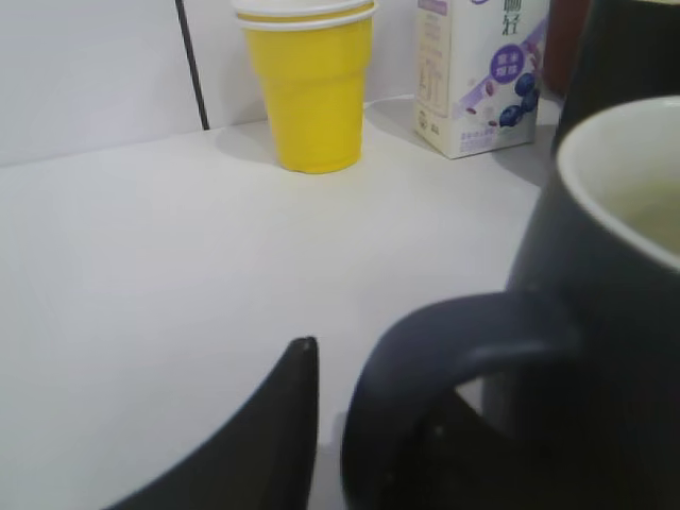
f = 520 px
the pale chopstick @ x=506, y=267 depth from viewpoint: not visible
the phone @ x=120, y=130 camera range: can't see any phone
